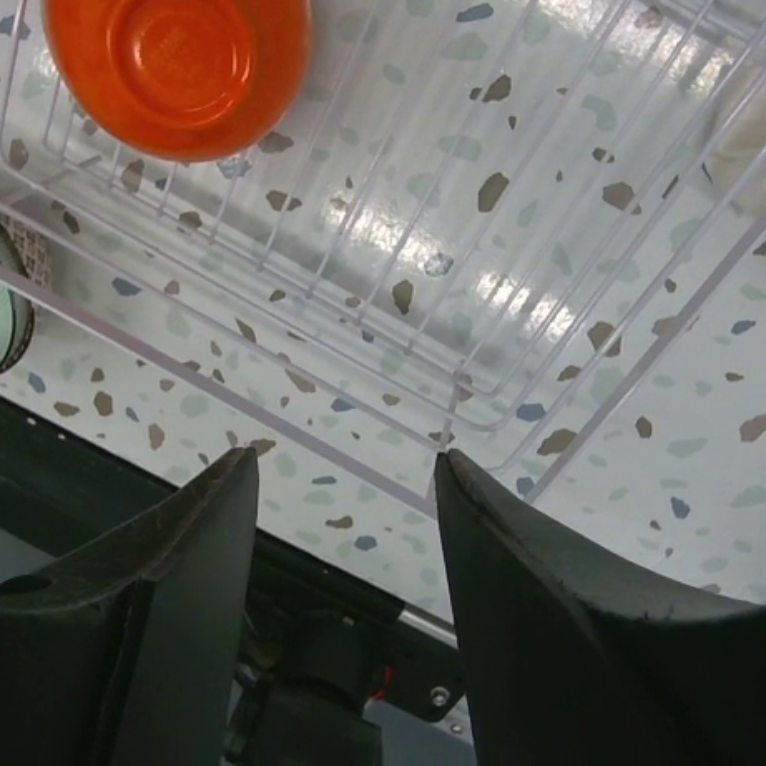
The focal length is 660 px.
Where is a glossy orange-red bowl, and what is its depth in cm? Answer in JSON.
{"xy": [183, 60], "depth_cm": 23.8}
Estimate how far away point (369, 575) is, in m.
0.452
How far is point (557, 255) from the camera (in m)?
0.332
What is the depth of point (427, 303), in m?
0.358
